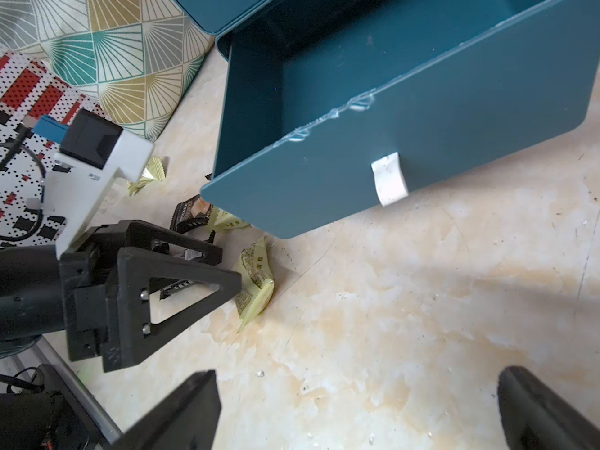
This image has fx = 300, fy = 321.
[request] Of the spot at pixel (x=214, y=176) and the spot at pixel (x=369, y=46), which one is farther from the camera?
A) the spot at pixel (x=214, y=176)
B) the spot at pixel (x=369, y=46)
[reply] B
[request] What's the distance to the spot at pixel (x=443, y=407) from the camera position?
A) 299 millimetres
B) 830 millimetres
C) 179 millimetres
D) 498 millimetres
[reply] C
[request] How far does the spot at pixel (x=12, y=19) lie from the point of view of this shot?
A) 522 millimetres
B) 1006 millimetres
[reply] A
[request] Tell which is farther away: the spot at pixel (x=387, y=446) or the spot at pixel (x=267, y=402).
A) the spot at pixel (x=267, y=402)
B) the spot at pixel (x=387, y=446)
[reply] A
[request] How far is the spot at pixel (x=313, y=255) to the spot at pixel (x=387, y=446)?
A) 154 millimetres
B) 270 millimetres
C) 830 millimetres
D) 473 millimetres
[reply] A
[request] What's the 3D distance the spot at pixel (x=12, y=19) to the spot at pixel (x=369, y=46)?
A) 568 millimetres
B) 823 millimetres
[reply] A
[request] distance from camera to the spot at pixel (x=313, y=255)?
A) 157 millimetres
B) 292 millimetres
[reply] B
